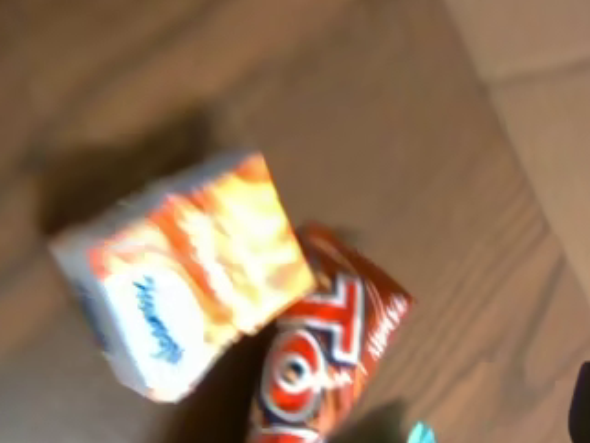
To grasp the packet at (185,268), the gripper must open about 72 millimetres.
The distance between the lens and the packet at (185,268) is 183 millimetres.
